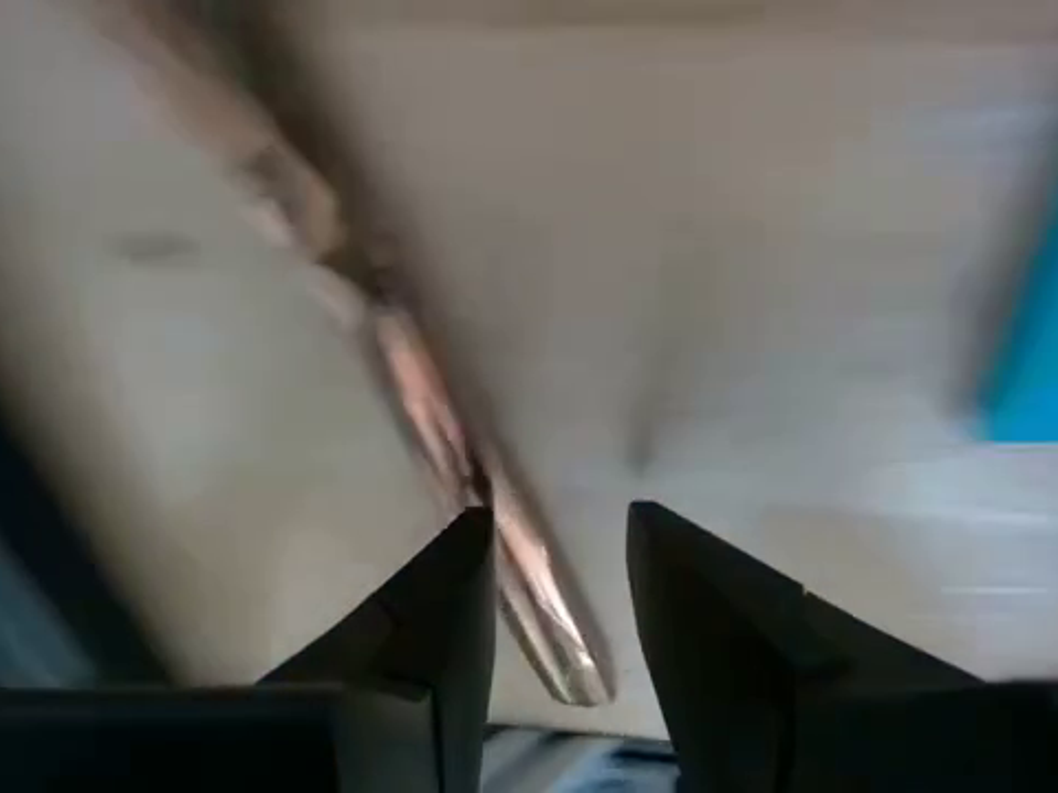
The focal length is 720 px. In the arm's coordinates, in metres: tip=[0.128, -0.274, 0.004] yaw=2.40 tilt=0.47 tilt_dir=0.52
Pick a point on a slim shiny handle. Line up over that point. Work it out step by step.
Slim shiny handle: at (441, 430)
Going straight down, the gripper lands at: (559, 488)
Offset right in the picture: about -0.018 m
Offset up in the picture: about 0.009 m
Picture right, in the arm's axes = (cos(yaw), sin(yaw)) = (cos(2.40), sin(2.40)) = (-0.737, 0.675)
Picture up, in the arm's axes = (-sin(yaw), cos(yaw)) = (-0.675, -0.737)
Move = offset right * picture right + offset up * picture up = -0.018 * (-0.737, 0.675) + 0.009 * (-0.675, -0.737) = (0.007, -0.019) m
New position = tip + move = (0.128, -0.274) + (0.007, -0.019) = (0.135, -0.293) m
Length of the move = sqrt(0.007^2 + (-0.019)^2) = 0.02025 m
Already lined up (within 0.02 m)? 0.02025 >= 0.02, so no
